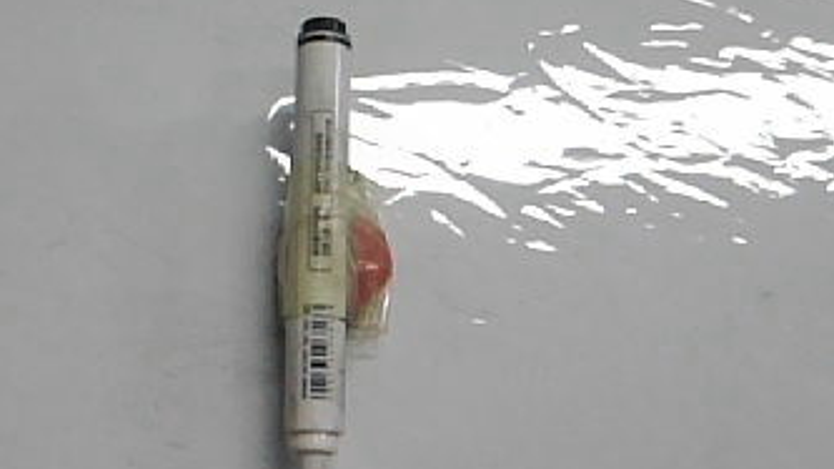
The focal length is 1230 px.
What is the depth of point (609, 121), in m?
0.355
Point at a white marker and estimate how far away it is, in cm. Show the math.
Position in the image: (316, 279)
Endpoints: (279, 257), (346, 257)
Size in the image = 346 - 279 = 67 px
Real size ≈ 1.7 cm
Depth = focal length · real size / size in the image = 1230 · 1.7 / 67 = 31.2 cm
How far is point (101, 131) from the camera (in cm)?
34.8
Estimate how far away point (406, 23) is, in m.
0.365
